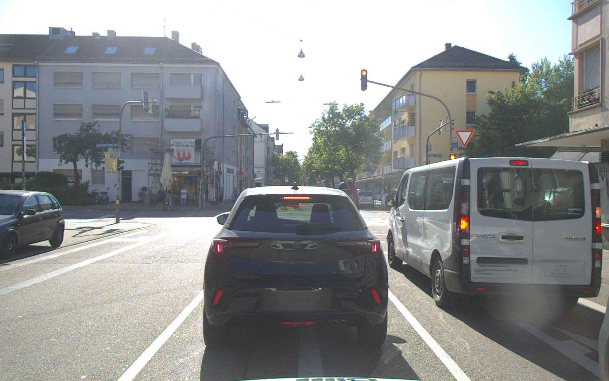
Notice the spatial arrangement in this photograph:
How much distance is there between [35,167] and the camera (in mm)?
46606

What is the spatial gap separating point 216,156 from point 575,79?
118 ft

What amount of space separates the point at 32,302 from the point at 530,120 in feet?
127

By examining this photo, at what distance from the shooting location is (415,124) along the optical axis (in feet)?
156

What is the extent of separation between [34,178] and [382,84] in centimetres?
3857

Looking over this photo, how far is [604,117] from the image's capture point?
46.0 feet

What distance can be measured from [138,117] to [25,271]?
39.2 m

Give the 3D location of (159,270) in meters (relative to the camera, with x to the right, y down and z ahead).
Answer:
(-2.87, 1.51, 9.80)

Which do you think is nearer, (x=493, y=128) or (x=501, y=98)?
(x=501, y=98)

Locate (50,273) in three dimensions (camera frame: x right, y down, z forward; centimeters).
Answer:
(-479, 151, 948)

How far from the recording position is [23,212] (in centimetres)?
1195

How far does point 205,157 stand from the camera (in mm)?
40065

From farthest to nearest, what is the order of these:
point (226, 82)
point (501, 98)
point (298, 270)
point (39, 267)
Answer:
1. point (226, 82)
2. point (501, 98)
3. point (39, 267)
4. point (298, 270)

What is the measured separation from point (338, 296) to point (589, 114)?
13204 mm

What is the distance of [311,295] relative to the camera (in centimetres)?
438

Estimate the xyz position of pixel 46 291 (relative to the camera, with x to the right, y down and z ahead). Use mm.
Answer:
(-4042, 1523, 7862)

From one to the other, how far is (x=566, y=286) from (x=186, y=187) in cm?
4353

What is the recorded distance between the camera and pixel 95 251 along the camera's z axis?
12.8m

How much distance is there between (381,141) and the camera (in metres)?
68.5

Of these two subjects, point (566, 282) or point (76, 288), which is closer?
point (566, 282)

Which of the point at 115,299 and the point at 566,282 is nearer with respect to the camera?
the point at 566,282

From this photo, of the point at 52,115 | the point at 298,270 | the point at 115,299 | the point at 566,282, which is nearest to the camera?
the point at 298,270

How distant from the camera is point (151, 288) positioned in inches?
318
